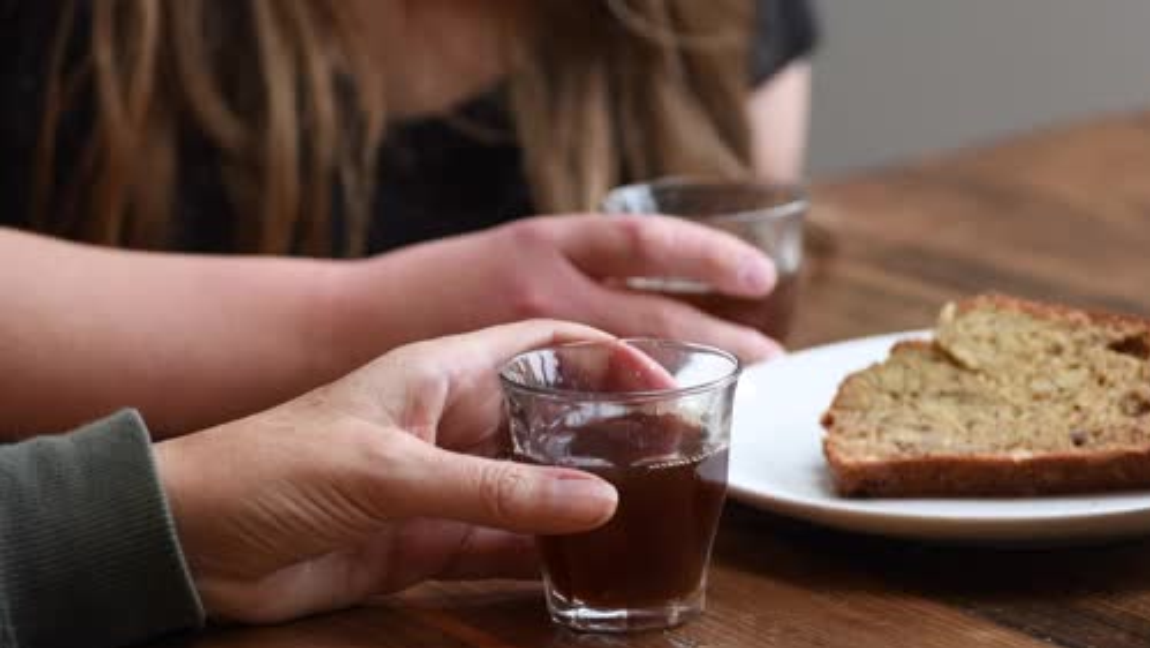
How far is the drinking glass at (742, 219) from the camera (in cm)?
121.3
